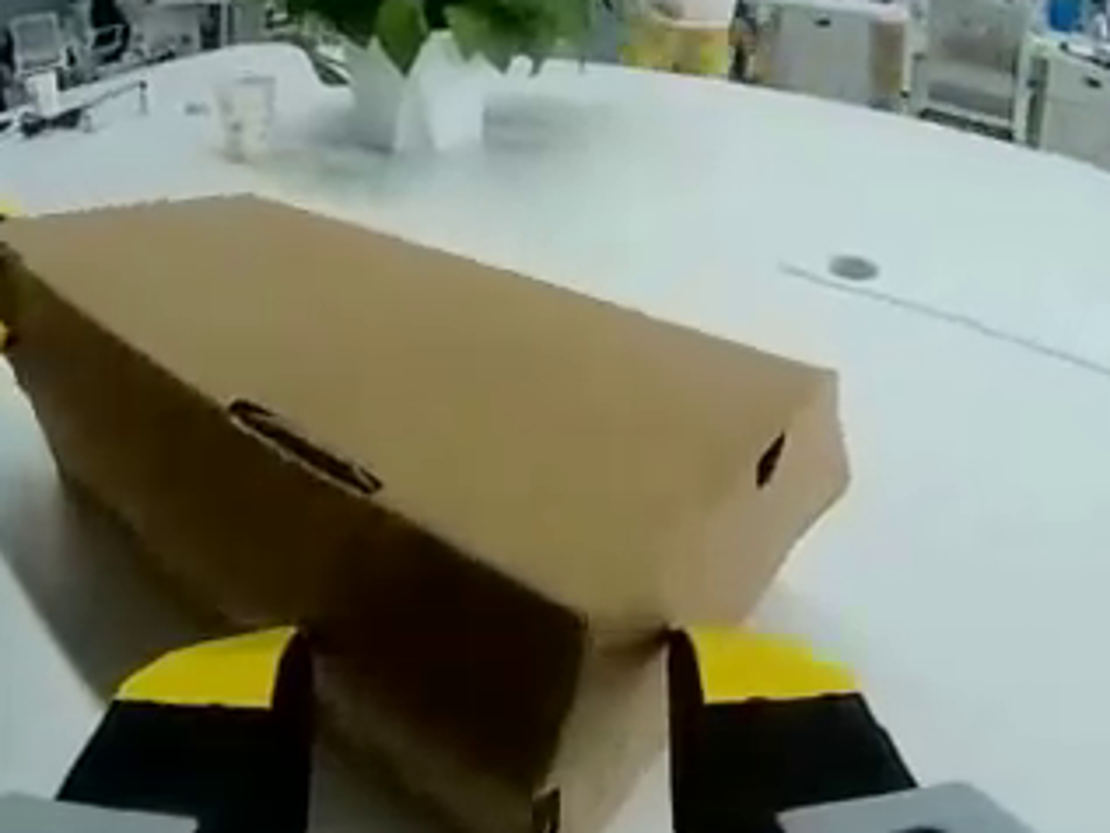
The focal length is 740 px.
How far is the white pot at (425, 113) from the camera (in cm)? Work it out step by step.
Actual size ≈ 14.4 cm
Opposite edges: (355, 102), (491, 86)
Size in pixels = sqrt((491 - 355)^2 + (102 - 86)^2) = 137 px
Depth = focal length * actual size / size in pixels = 740 * 14.4 / 137 = 77.8 cm
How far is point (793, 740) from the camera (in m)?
0.071
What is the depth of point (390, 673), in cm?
11.8
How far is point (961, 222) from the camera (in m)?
0.551
